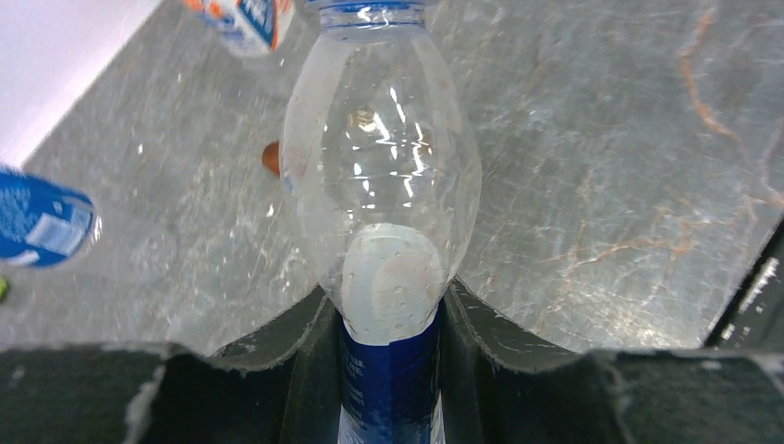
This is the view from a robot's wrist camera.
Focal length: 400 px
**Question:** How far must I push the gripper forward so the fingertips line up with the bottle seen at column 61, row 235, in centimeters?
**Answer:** Along where the gripper points, the separation between its tips and the bottle seen at column 61, row 235 is 10.0 centimeters.

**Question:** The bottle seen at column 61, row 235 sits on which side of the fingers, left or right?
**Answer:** With respect to the fingers, the bottle seen at column 61, row 235 is located on the left.

